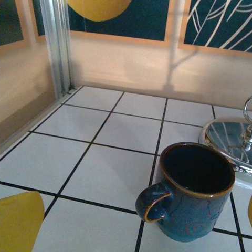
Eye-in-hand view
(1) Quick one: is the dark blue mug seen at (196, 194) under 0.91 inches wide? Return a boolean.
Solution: false
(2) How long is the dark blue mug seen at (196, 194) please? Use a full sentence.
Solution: Measured along its longest side, the dark blue mug seen at (196, 194) is about 3.6 inches.
